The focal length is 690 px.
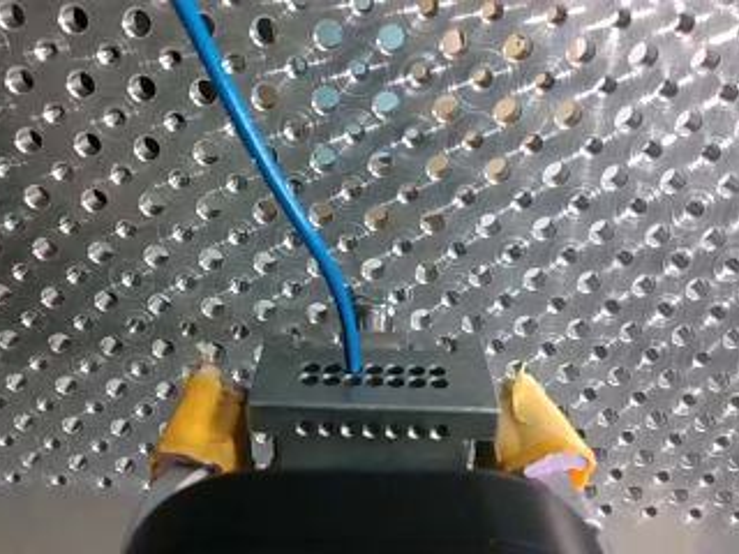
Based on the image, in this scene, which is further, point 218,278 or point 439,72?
point 218,278

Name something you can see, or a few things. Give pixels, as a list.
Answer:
- cable (282, 188)
- connector (370, 405)

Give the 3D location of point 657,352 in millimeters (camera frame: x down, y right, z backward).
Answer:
(30, 113, -276)

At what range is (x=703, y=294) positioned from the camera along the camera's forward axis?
265mm

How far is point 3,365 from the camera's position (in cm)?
27.8

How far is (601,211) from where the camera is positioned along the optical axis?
9.85 inches

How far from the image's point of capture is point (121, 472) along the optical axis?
30.2cm

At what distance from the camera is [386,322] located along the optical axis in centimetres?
26.5

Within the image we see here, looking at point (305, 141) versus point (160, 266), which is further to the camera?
point (160, 266)

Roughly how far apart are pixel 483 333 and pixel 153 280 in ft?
0.42

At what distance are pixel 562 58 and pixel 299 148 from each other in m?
0.09

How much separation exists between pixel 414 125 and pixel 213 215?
0.08 m

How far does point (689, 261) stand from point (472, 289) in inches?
3.12

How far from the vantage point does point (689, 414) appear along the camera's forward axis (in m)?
0.29

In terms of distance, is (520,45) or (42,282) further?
(42,282)

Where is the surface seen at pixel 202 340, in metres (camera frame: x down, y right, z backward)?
(0.025, -0.066, -0.273)

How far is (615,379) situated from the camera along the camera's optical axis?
0.28 meters

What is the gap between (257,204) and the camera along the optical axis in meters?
0.25
